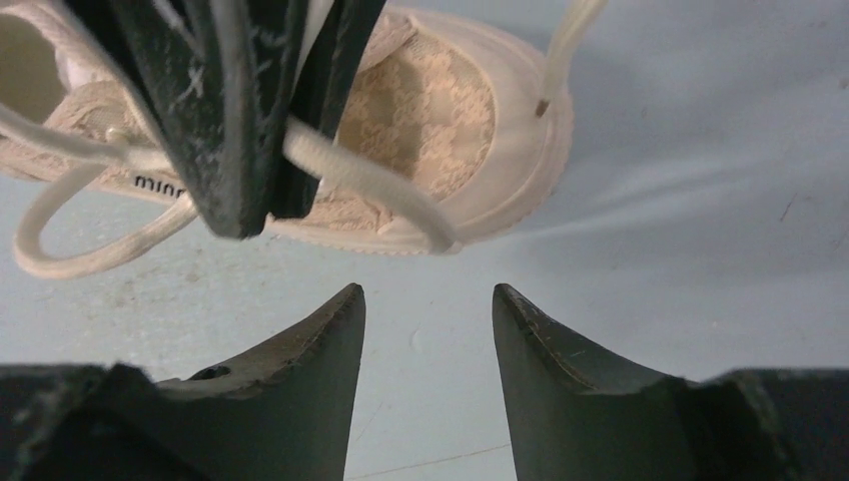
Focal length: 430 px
Question: If rows were numbered upward starting from the bottom edge, which of the shoe at (444, 162) or the thin dark scratch at (470, 453) would be in a lower-numbered row?
Answer: the thin dark scratch

Question: Plotting raw top-origin pixel (x, y) centers on a standard y-up chart, which point sits nearer the chart's bottom, the shoe at (444, 162) or the thin dark scratch at (470, 453)?
Answer: the shoe

